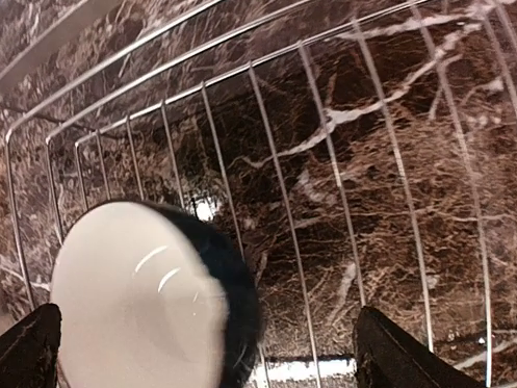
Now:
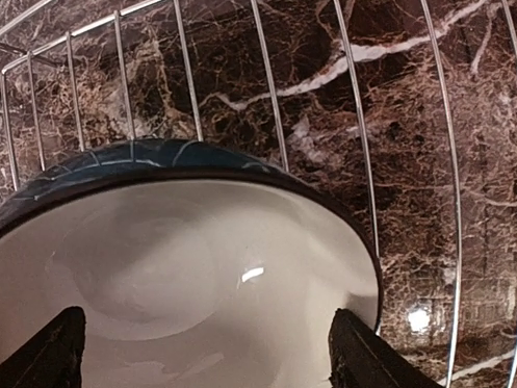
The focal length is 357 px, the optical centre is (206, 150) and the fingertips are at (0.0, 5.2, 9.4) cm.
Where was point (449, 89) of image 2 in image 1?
[412, 135]
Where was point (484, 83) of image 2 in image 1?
[440, 126]
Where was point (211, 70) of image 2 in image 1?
[236, 139]
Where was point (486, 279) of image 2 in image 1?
[463, 282]
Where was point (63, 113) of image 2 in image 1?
[126, 176]
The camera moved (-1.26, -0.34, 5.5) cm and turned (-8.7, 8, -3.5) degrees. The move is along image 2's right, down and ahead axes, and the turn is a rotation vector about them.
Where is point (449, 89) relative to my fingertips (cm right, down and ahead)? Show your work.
Same point in image 1: (412, 135)
Lens distortion: too large to triangulate
Estimated depth ~ 11.6 cm
Right of the camera ~ 9.5 cm
Down from the camera ~ -2.4 cm
From the fingertips = (right, down, depth) - fingertips = (9.5, -2.4, 11.6) - (0.0, 5.2, 9.4) = (9.5, -7.6, 2.2) cm
Between the fingers? no
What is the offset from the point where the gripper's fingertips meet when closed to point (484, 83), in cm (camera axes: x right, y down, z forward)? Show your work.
Same point in image 1: (440, 126)
Lens distortion: too large to triangulate
Estimated depth ~ 11.0 cm
Right of the camera ~ 11.0 cm
Down from the camera ~ -2.7 cm
From the fingertips = (right, down, depth) - fingertips = (11.0, -2.7, 11.0) - (0.0, 5.2, 9.4) = (11.0, -7.9, 1.6) cm
Between the fingers? no
